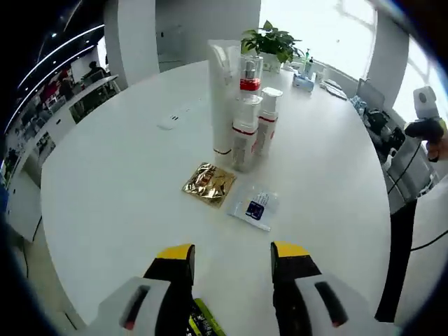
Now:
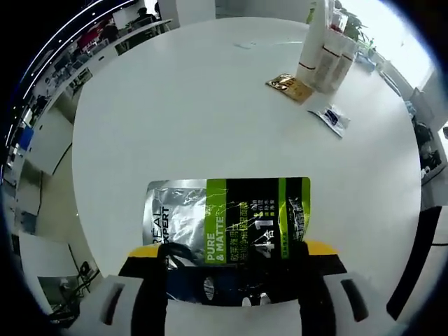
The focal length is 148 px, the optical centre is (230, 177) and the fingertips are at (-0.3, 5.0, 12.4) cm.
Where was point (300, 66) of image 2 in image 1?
[215, 153]
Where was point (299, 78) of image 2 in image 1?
[219, 164]
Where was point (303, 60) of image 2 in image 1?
[216, 146]
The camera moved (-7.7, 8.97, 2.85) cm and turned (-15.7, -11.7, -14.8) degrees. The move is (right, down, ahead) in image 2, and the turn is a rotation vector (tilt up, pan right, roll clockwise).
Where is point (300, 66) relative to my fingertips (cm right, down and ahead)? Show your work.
Match in image 1: (215, 153)
Lens distortion: too large to triangulate
Estimated depth ≈ 17.0 cm
Right of the camera ≈ 11.4 cm
Down from the camera ≈ -18.0 cm
Offset = (right, down, depth) - fingertips = (11.4, -18.0, 17.0) - (-0.3, 5.0, 12.4) = (11.7, -23.0, 4.6) cm
Between the fingers? no
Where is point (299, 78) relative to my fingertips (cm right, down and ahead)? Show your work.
Match in image 1: (219, 164)
Lens distortion: too large to triangulate
Estimated depth ≈ 19.0 cm
Right of the camera ≈ 11.8 cm
Down from the camera ≈ -16.8 cm
Offset = (right, down, depth) - fingertips = (11.8, -16.8, 19.0) - (-0.3, 5.0, 12.4) = (12.1, -21.8, 6.6) cm
Between the fingers? no
